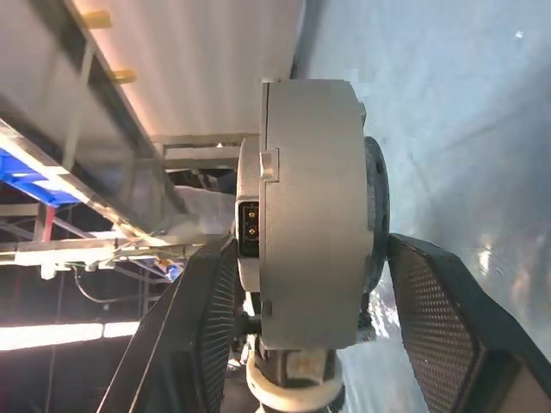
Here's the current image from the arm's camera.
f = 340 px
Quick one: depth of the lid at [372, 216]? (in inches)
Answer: Approx. 3.5 in.
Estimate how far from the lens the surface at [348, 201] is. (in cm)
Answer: Approx. 8.8 cm.
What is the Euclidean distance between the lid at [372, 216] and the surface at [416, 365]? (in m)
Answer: Approx. 0.038 m.
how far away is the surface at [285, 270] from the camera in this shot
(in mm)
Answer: Approx. 89 mm.
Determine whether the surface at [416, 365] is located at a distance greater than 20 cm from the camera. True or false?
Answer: False.
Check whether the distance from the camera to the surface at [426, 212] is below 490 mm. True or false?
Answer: True.
